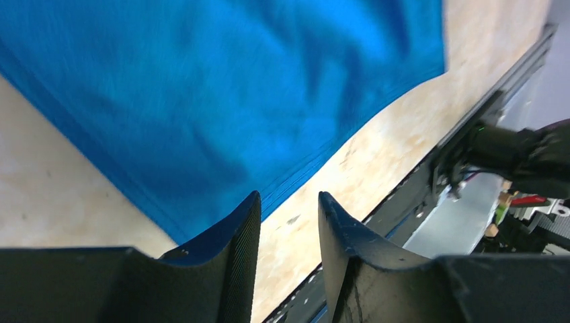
1. Range to point <73, 163>? I need it in centimetres.
About 11.1 centimeters.
2. Please estimate how far point <523, 200> lies from point <524, 48>. I need it in centimetres.
About 63.0 centimeters.
3. State how much farther from the camera point <494, 159> is than point <228, 28>. I need it in centimetres.
About 24.0 centimeters.
4. Compare the depth of point <523, 200> and point <8, 173>; which is closer to the camera?
Point <8, 173>.
5. Depth estimate for point <524, 48>, please. I need it in centimetres.
About 44.8 centimeters.
